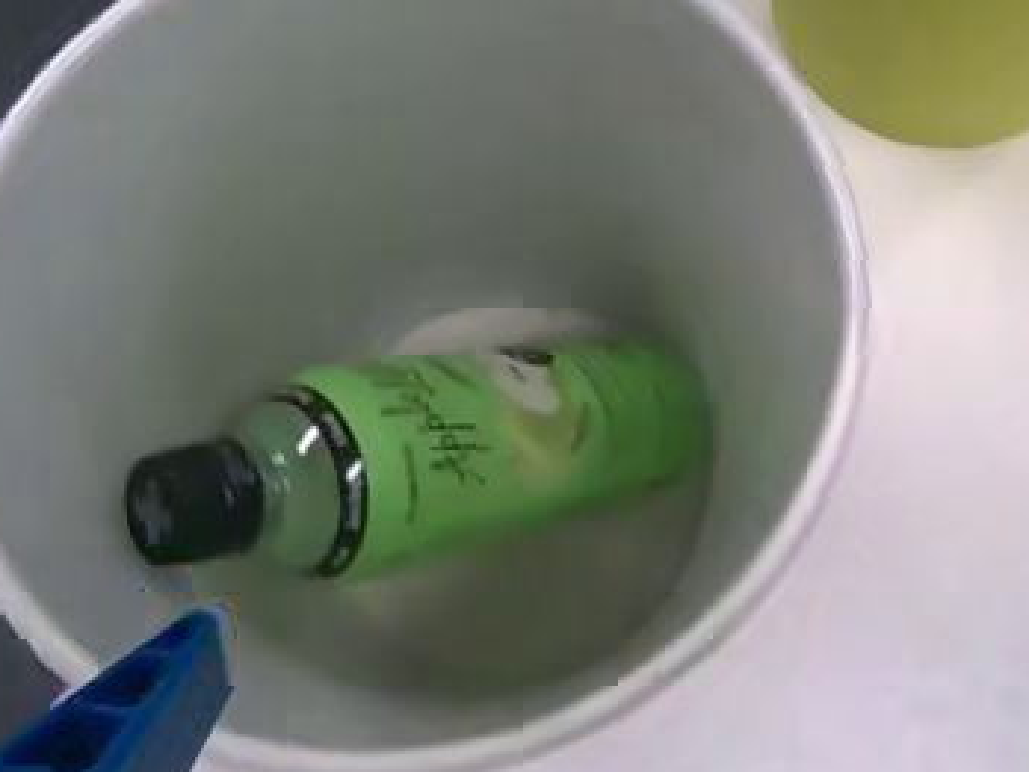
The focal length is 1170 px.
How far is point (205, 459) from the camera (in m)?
0.325
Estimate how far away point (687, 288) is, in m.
0.403
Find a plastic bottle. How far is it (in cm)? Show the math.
Position in the image: (447, 459)
Edge pixels: (400, 355), (432, 556)
Span in pixels = √((432 - 400)² + (556 - 355)²) = 204 px
Real span ≈ 6.7 cm
Distance from the camera = focal length × real span / span in pixels = 1170 × 6.7 / 204 = 38.4 cm
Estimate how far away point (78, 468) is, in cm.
28.3
